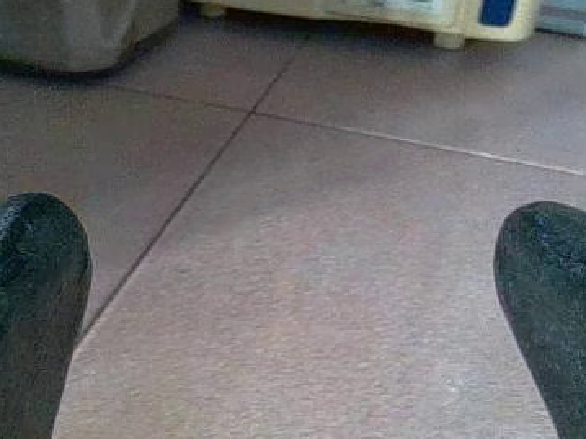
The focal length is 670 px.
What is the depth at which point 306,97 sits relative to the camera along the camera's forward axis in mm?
348

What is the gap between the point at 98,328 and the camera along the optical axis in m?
0.203

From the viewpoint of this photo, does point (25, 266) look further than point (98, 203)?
No

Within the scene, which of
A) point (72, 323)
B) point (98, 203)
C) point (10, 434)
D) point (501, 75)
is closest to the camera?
point (10, 434)

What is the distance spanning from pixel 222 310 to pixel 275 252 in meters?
0.036

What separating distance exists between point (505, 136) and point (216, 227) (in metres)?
0.165

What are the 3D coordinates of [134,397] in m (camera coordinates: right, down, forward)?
(-0.044, 0.050, 0.183)

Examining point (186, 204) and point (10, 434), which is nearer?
point (10, 434)

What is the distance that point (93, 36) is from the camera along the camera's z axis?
12.52 inches

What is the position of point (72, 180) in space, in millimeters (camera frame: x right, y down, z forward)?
(-91, -16, 268)

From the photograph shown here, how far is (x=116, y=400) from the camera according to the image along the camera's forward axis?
182mm

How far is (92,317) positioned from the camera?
20.7 centimetres

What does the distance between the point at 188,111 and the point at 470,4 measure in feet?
0.558

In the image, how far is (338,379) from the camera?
0.195m

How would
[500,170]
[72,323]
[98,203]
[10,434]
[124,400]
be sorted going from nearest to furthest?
[10,434] → [72,323] → [124,400] → [98,203] → [500,170]

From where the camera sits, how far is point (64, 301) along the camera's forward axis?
0.087 m

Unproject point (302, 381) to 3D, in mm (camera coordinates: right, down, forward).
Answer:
(3, 47, 194)

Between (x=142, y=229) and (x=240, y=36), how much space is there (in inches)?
7.84

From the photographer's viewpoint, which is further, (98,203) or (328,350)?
(98,203)

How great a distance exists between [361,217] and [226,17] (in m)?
0.222

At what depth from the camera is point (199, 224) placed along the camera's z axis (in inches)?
9.88

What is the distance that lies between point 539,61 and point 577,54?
3.3 cm

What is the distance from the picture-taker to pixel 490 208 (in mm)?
278
